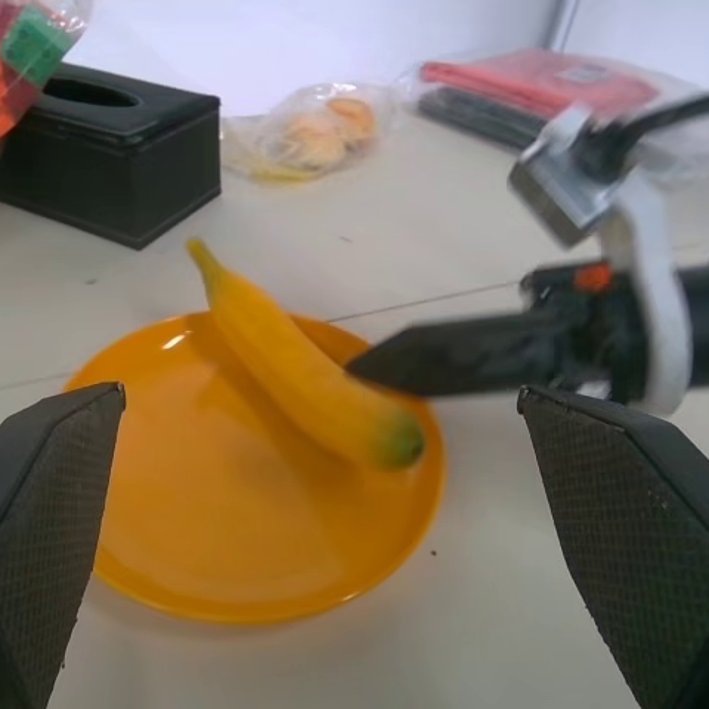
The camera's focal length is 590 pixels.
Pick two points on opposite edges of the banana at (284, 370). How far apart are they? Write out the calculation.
Physical size ≈ 3.4 cm
Endpoints: (267, 392), (310, 340)
Size in the image = √((310 - 267)² + (392 - 340)²) = 67 px
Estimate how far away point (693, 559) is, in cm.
6.1
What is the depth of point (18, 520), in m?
0.063
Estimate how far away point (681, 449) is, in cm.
7.0
